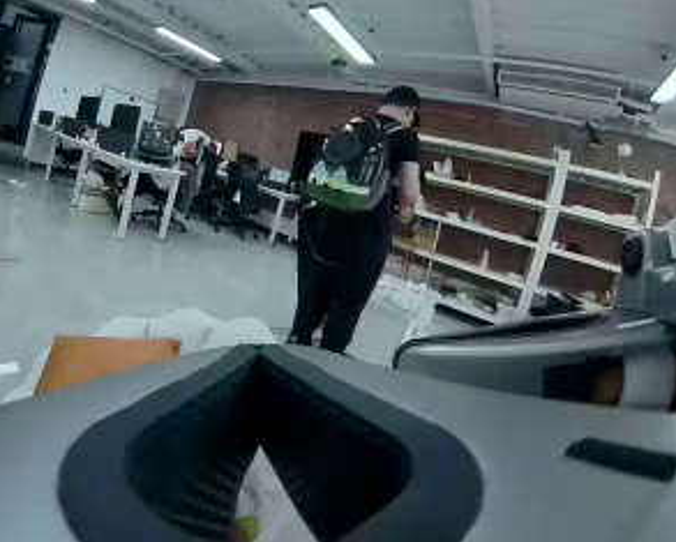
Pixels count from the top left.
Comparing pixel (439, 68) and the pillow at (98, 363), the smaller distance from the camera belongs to the pillow at (98, 363).
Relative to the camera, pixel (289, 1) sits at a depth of 2.96 m.
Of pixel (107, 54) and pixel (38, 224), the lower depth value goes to pixel (38, 224).
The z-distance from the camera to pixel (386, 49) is 3.83 m.
